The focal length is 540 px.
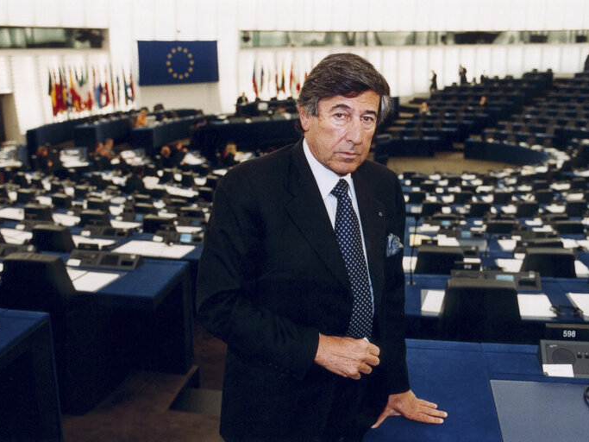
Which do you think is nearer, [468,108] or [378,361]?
[378,361]

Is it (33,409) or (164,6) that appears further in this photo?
(164,6)

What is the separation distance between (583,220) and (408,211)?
2374mm

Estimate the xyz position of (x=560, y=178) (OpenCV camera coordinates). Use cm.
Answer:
(546, -87, 1111)

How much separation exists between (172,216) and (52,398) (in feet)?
13.7

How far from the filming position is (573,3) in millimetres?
24181

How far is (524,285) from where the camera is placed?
361cm

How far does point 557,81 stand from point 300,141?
2292 cm

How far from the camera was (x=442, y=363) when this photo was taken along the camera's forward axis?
1781mm

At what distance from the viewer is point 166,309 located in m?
3.58

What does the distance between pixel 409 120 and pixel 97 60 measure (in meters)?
10.8

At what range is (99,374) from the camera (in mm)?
3368

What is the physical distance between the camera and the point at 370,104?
1.31 metres

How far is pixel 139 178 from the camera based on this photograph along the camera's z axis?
902 cm

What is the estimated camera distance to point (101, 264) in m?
3.60

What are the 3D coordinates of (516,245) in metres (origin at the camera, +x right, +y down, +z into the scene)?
(2.17, 0.24, 5.30)

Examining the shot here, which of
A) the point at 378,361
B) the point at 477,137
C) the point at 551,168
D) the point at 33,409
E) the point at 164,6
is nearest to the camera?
the point at 378,361

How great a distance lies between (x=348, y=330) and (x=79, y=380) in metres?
2.40

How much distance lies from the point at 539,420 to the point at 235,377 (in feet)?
2.65

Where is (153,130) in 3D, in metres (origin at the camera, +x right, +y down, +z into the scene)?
(-3.89, -2.50, 15.08)

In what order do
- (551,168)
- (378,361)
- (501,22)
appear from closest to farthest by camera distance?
(378,361) → (551,168) → (501,22)

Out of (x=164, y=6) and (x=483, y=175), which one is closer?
(x=483, y=175)

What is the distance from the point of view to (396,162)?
52.7ft
